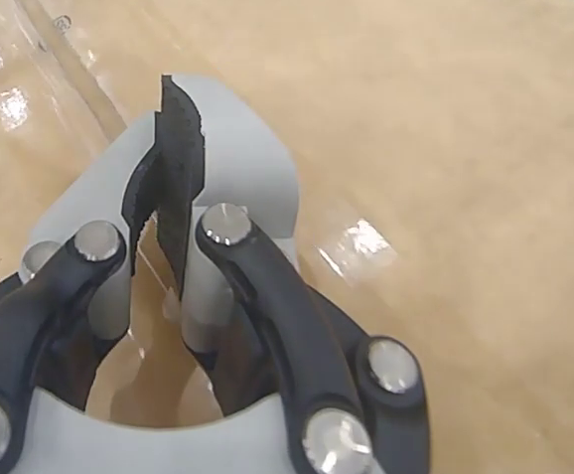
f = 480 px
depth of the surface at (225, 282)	8 centimetres
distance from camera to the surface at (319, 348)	8 centimetres
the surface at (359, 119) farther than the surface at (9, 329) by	7 centimetres
